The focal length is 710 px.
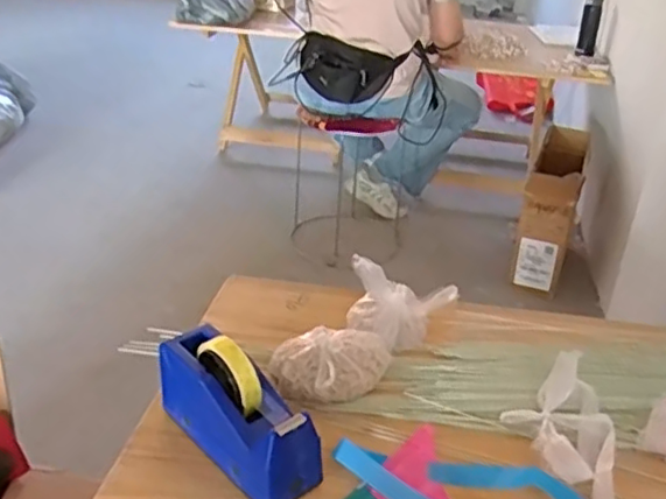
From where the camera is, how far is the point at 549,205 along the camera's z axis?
1.961m

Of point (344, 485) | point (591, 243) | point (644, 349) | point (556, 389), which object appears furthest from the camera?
point (591, 243)

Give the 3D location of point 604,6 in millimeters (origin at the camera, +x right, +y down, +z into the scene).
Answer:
(930, -833, 2389)

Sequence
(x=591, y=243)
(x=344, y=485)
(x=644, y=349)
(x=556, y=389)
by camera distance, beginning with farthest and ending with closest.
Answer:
(x=591, y=243)
(x=644, y=349)
(x=556, y=389)
(x=344, y=485)

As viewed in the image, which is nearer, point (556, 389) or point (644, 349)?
point (556, 389)

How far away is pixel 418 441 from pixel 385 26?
51.95 inches

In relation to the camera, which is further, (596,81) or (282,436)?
(596,81)

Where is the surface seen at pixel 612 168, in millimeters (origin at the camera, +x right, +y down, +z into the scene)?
(890, -258, 2220)

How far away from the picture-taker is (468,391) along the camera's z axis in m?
0.848

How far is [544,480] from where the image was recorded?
73.6cm

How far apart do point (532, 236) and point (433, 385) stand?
1.231m

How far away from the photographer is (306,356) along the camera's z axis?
0.844m

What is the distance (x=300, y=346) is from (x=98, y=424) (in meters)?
0.866

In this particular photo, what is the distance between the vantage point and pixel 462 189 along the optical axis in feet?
8.765

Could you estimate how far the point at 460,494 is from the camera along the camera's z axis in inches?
28.84

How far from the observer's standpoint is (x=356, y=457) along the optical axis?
0.752 metres

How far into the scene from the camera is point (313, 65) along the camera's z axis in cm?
187.8

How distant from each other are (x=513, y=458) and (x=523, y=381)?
12.2 centimetres

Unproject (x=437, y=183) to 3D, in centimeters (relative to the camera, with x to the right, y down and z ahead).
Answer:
(39.1, -24.5, 262.8)

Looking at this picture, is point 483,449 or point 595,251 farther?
point 595,251

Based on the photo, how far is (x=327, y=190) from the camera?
230.0 cm

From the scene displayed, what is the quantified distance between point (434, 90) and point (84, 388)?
4.029 ft

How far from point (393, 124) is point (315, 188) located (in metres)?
0.386
